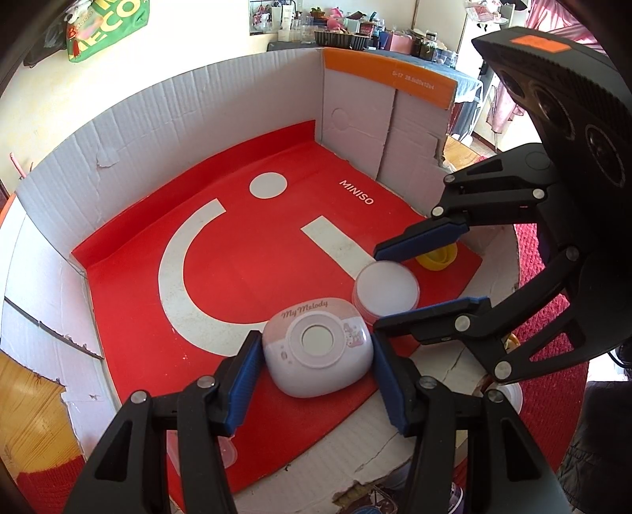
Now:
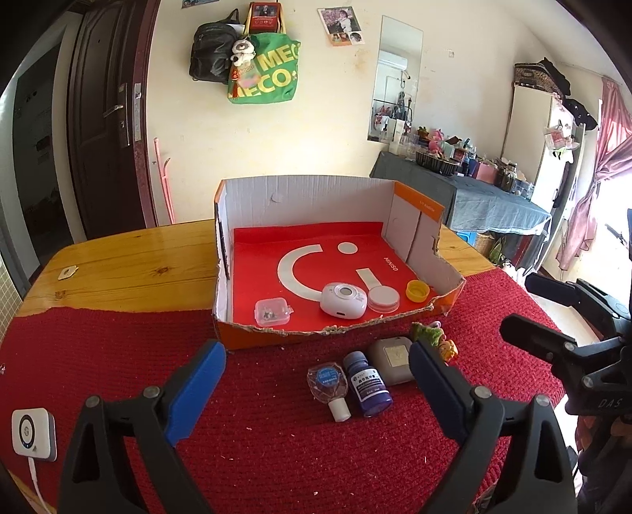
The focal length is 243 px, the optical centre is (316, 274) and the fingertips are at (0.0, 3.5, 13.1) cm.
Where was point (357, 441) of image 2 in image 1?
out of view
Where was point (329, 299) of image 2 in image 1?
[293, 380]
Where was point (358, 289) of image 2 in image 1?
[338, 307]
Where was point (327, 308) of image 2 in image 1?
[294, 392]
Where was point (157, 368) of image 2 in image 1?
out of view
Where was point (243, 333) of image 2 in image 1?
out of view
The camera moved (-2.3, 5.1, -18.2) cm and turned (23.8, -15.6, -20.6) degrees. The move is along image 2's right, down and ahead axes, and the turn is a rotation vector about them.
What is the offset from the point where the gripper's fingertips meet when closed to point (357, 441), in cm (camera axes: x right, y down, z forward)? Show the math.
Same point in image 1: out of view, so can't triangulate
Depth by eye: about 16.2 cm
Right of the camera: about 3.3 cm
Down from the camera: about 13.7 cm
From the fingertips = (right, down, depth) - fingertips = (3.3, 13.7, 16.2) - (0.0, 3.5, 13.1) = (3.3, 10.2, 3.1) cm
Would closing now pinch that exact spot? no
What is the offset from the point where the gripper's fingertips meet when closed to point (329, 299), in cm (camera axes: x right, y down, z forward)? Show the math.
Same point in image 1: (293, 380)
Lens distortion: small
With the camera's turn undone = (293, 380) rotated by (-23.8, 15.6, 20.6) degrees = (293, 524)
Parallax in y = 524 - 299 = 225 px
Pixels from centre = 524 - 274 = 250 px
Depth = (focal length * move down - pixels from centre * move ahead) / parallax = (243 * 5.1 - 250 * (-18.2)) / 225 = (1239.3 - (-4550)) / 225 = 5789.3 / 225 = 25.7 cm
Right of the camera = (x - centre x) * depth / focal length = (329 - 316) * 25.7 / 243 = 1.4 cm
Down from the camera = (y - centre y) * depth / focal length = (299 - 274) * 25.7 / 243 = 2.6 cm
From the fingertips = (right, down, depth) - fingertips = (1.4, 2.6, 25.7) - (0.0, 3.5, 13.1) = (1.4, -0.9, 12.6) cm
Would closing now pinch that exact spot? no
